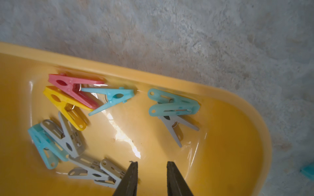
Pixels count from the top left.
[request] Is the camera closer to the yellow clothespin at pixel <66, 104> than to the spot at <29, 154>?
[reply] yes
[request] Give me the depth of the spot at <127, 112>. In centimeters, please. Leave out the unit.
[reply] 13.4
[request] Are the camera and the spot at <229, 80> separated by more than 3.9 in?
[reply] yes
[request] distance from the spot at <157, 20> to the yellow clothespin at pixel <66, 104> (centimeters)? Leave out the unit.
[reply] 13.2
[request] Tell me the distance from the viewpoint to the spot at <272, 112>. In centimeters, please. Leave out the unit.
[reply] 13.3
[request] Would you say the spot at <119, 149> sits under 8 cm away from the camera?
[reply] no
